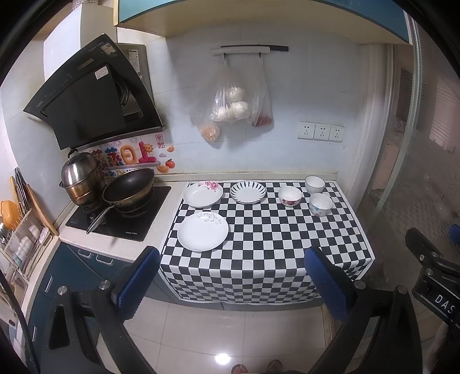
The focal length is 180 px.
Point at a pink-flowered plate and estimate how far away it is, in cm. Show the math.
Pixel: (202, 193)
Endpoints: (183, 194), (222, 194)
Apparent size = 222 - 183 = 39 px
Actual size ≈ 20.6 cm
Depth = focal length * actual size / apparent size = 180 * 20.6 / 39 = 95.1 cm
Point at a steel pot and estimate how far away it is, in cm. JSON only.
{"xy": [82, 178], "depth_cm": 69.7}
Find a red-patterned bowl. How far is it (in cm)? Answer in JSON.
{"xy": [289, 196], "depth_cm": 84.6}
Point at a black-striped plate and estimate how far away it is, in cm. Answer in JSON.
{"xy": [247, 192], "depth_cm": 91.0}
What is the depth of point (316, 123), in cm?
76.3
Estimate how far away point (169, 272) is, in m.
0.58
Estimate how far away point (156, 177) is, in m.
0.97
